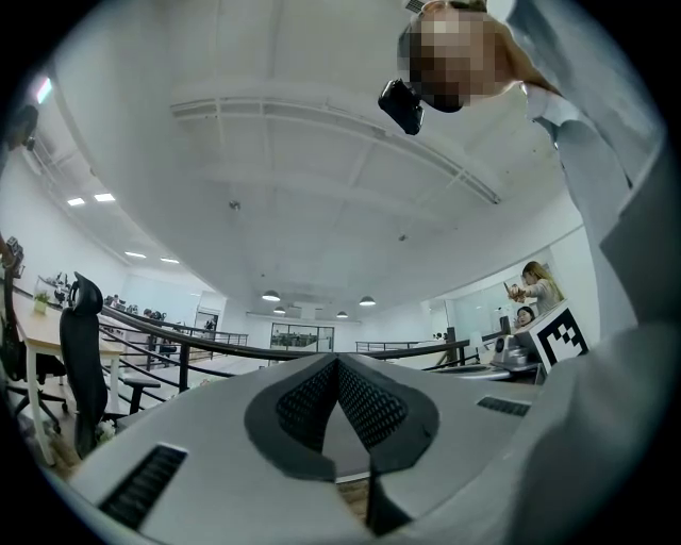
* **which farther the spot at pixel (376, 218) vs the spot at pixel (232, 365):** The spot at pixel (232, 365)
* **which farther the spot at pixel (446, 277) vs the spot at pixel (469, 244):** The spot at pixel (446, 277)
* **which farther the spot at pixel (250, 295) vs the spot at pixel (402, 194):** The spot at pixel (250, 295)
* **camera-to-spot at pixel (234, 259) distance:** 434 cm
